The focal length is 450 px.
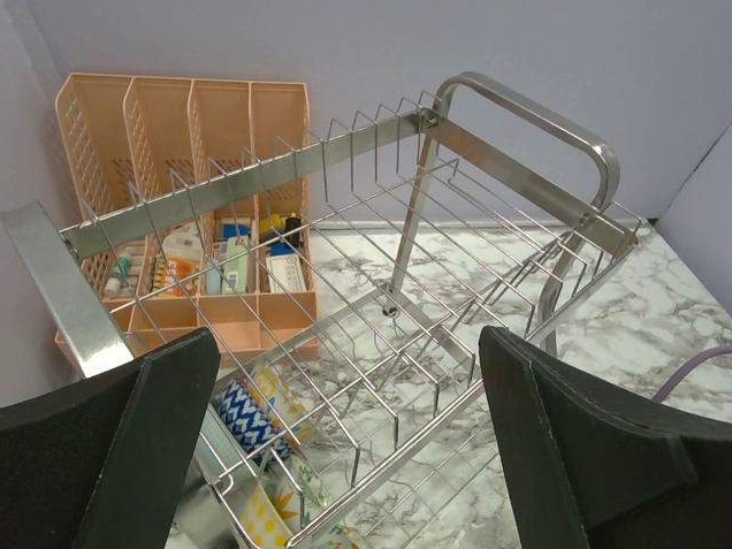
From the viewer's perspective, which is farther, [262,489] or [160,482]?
[262,489]

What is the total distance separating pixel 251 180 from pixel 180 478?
287 mm

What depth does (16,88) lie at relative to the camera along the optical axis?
563 mm

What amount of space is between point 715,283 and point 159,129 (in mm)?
1098

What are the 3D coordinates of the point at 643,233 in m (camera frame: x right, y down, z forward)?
(0.625, -0.093, 1.002)

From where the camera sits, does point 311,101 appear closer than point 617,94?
Yes

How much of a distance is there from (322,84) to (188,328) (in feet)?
1.39

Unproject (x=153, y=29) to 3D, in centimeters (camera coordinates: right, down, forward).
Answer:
(-29.0, -33.4, 61.5)

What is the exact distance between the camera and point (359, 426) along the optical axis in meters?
0.62

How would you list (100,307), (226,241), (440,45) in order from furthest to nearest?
(226,241), (440,45), (100,307)

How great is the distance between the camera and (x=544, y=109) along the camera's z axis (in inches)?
15.58

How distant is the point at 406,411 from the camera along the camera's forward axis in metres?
0.64

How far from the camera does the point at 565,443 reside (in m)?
0.09

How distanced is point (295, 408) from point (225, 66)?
1.644 feet

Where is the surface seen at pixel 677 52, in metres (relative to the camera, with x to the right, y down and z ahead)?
(0.526, -0.376, 0.754)

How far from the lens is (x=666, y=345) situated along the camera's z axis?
77.8 cm

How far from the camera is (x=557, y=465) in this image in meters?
0.09

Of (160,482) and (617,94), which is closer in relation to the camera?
(160,482)

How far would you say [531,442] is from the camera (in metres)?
0.10

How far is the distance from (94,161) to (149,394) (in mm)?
740

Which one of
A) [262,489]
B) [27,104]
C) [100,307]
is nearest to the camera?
[100,307]

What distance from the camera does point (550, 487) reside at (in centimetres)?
9.2

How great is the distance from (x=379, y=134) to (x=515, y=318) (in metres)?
0.46
